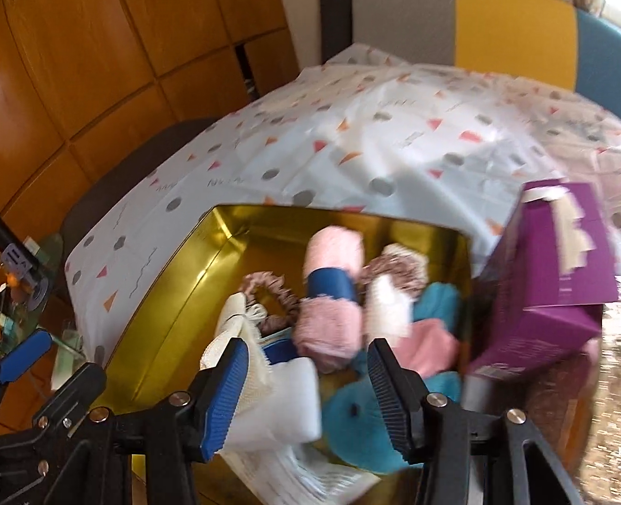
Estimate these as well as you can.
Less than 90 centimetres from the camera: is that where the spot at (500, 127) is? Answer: yes
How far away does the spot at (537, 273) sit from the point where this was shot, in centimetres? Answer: I'd estimate 11.3 centimetres.
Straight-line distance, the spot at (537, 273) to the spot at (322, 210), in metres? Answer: I get 0.200 metres.
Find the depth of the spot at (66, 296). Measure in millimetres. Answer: 665 millimetres.
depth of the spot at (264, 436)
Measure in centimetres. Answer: Looks like 13.8 centimetres.
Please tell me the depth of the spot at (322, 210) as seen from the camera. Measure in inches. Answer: Roughly 10.8 inches.
